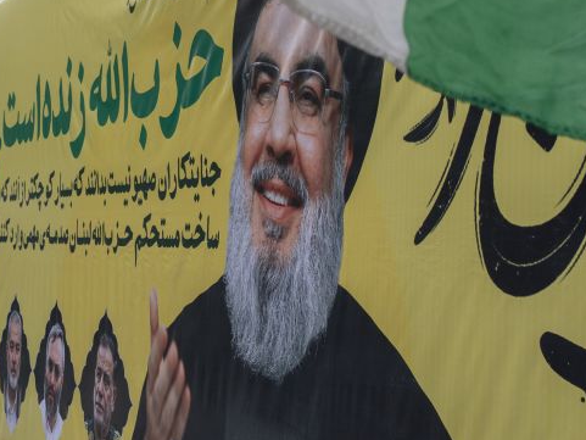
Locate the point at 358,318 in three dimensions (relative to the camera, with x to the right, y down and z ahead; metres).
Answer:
(0.15, 0.23, 3.33)

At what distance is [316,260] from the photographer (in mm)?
3536

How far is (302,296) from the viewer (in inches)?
142

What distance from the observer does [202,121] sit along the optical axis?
428 cm

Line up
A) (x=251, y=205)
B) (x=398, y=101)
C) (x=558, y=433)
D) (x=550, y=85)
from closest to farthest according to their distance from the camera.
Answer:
(x=550, y=85) → (x=558, y=433) → (x=398, y=101) → (x=251, y=205)

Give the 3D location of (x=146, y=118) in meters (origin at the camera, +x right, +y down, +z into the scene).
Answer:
(-0.49, -0.34, 4.76)

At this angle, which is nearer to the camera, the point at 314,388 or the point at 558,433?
the point at 558,433

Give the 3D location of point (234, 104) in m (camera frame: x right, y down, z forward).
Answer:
(-0.17, -0.33, 4.06)

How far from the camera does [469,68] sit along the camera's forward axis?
1543mm

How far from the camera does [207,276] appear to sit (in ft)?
13.8

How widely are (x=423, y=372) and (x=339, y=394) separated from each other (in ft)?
1.37

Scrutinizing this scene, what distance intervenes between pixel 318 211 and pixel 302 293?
23cm

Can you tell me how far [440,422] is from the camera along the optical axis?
2.96 metres

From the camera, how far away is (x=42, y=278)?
19.1 ft

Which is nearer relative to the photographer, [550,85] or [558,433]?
[550,85]

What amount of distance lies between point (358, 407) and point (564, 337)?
0.83m

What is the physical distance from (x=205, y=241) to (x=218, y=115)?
1.26 ft

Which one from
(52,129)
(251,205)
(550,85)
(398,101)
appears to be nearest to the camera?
(550,85)

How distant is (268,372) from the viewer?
3788mm

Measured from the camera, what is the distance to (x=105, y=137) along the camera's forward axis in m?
5.15

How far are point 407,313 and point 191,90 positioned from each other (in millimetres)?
1519

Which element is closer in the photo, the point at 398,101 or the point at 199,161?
the point at 398,101

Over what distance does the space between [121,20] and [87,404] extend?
1418mm
